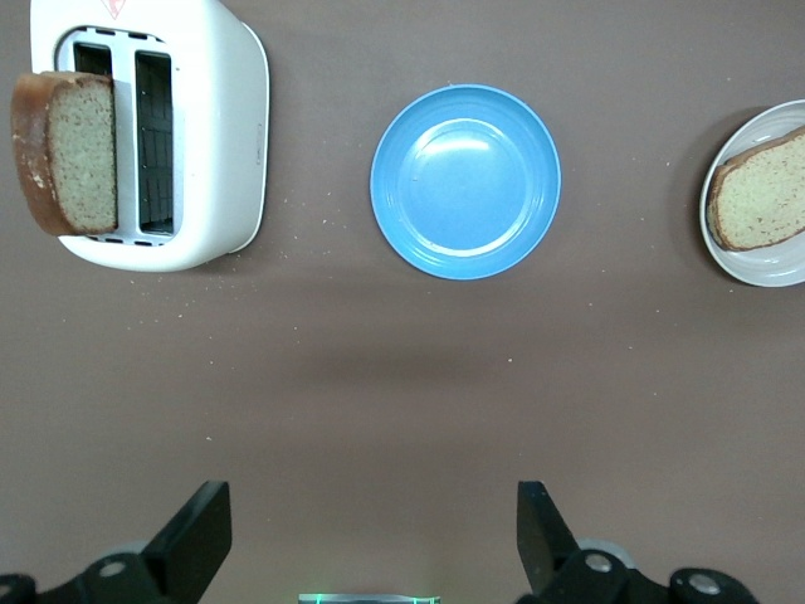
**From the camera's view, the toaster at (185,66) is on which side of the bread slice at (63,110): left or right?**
right

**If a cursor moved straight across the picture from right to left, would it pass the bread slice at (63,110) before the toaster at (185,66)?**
no

